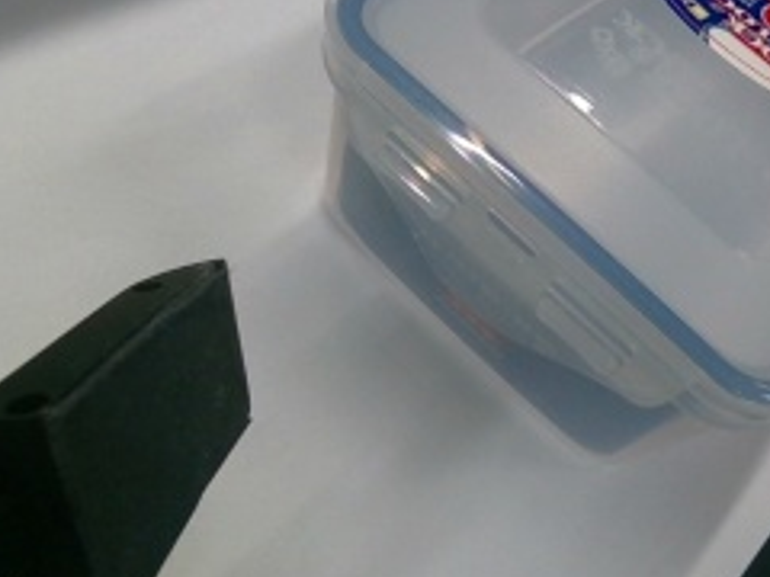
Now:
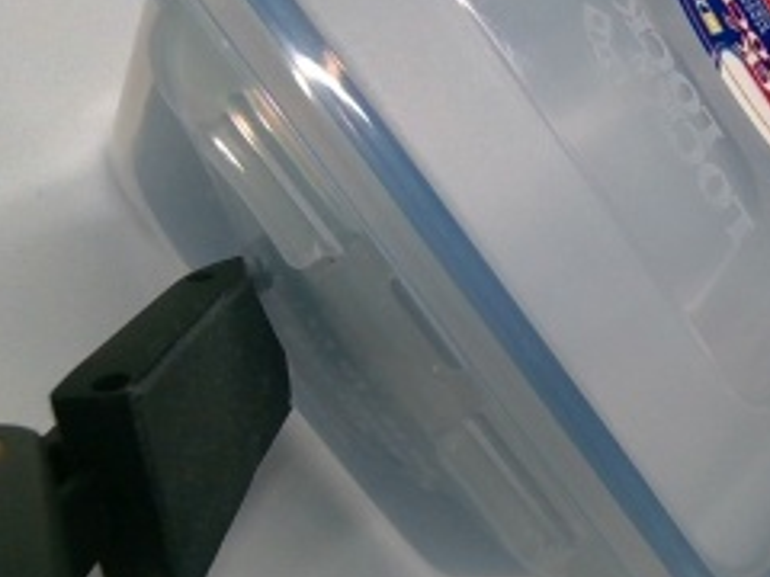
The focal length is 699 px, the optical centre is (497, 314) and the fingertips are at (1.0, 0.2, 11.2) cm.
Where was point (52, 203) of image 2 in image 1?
[294, 237]
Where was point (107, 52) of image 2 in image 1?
[313, 140]
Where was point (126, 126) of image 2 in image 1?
[332, 178]
